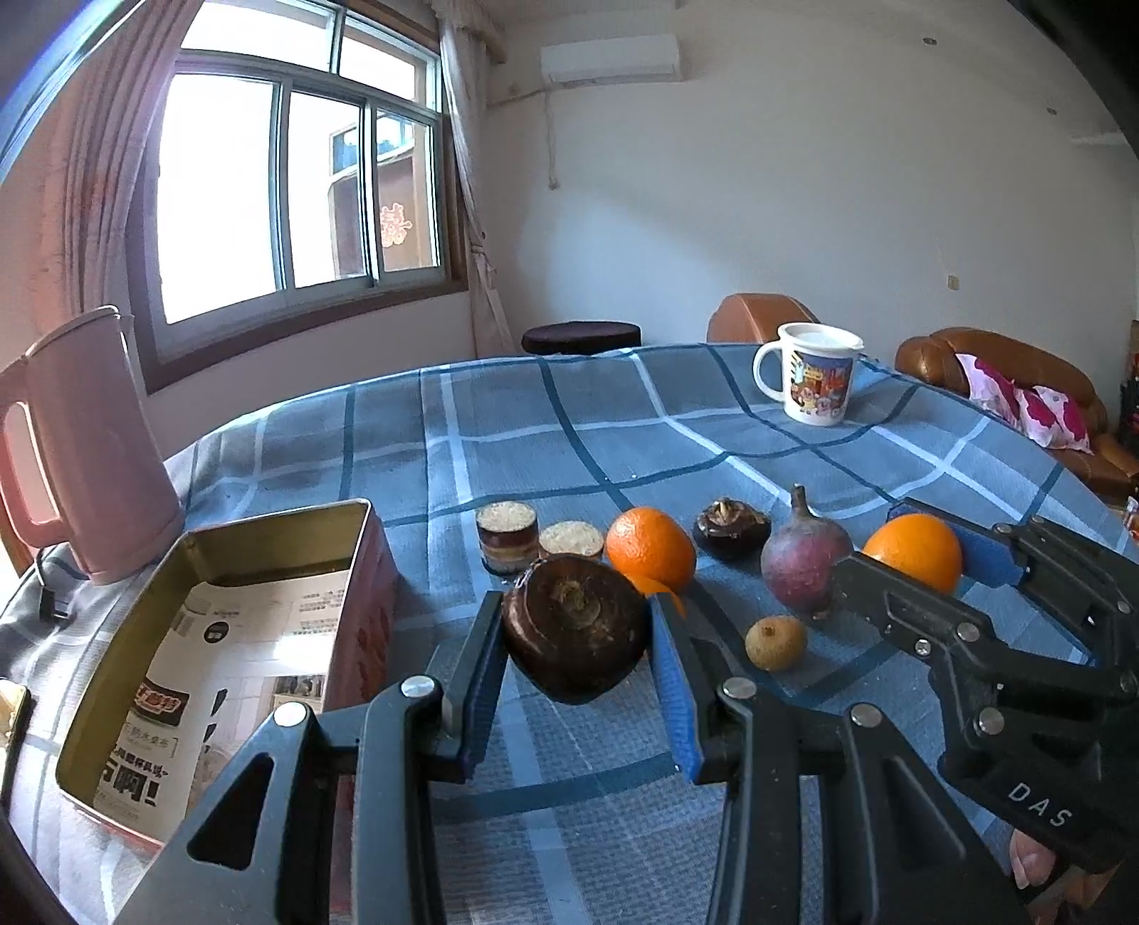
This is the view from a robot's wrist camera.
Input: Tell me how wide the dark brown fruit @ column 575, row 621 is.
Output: 0.037m
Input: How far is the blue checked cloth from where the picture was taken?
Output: 0.115m
